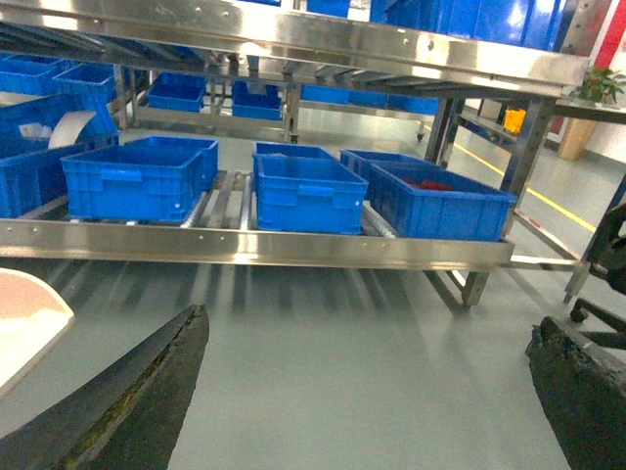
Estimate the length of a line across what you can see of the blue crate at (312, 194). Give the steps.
True size ≈ 30.9 cm
Edges: (258, 192), (363, 197)
Size in the image = √((363 - 258)² + (197 - 192)²) = 105 px
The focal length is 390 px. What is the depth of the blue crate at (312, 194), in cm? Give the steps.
Depth = focal length · true size / size in the image = 390 · 30.9 / 105 = 114.8 cm
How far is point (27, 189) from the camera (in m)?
1.056
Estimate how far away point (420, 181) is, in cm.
161.0
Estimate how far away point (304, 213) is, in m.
1.154
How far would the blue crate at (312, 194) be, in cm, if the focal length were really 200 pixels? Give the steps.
Depth = focal length · true size / size in the image = 200 · 30.9 / 105 = 58.9 cm
